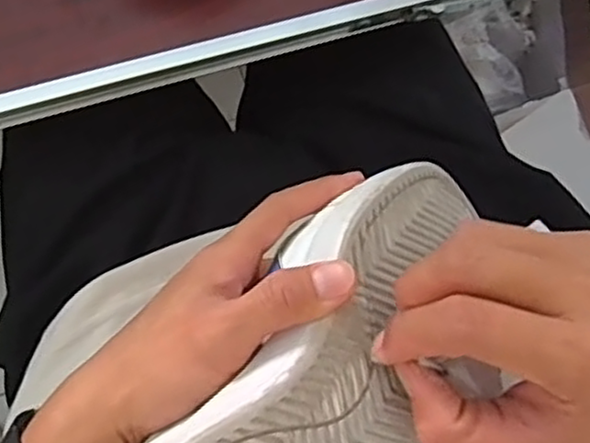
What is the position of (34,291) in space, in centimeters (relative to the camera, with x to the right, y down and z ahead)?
(-16.1, 4.3, 41.0)

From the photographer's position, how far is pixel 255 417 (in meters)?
0.265

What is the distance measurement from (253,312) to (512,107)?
0.628 metres

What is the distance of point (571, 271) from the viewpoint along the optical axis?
25.5 centimetres

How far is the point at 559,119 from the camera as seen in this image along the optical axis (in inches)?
43.98

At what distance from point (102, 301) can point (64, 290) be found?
27 millimetres

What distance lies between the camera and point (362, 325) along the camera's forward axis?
0.300m

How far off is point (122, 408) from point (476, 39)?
673mm

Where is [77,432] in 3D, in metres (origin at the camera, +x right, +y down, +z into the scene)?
(-0.092, 0.086, 0.289)

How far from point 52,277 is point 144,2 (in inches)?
7.11

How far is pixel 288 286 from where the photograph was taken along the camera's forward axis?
0.283 m

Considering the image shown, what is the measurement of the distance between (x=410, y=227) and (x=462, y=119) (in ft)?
0.521

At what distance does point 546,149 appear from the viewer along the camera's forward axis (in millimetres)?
1142

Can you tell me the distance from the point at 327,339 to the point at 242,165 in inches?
7.01

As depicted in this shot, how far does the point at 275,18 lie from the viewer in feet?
1.406

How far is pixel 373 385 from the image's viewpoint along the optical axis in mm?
295

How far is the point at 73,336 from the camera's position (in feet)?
1.280

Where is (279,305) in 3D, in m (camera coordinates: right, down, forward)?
(-0.008, 0.032, 0.280)
